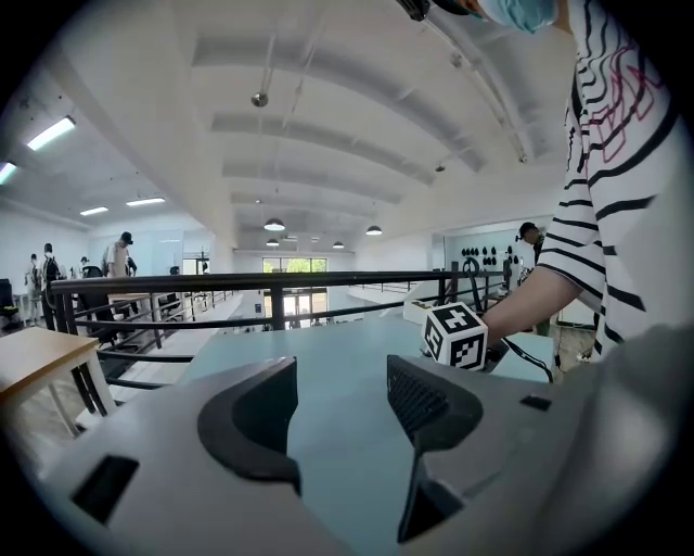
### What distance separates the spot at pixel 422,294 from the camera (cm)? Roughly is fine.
382cm

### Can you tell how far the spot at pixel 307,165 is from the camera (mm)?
3769mm

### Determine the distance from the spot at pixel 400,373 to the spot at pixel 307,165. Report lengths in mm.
4891mm

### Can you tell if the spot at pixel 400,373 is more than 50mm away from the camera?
yes

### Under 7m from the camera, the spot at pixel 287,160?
yes

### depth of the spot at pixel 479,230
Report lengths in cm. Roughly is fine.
445cm

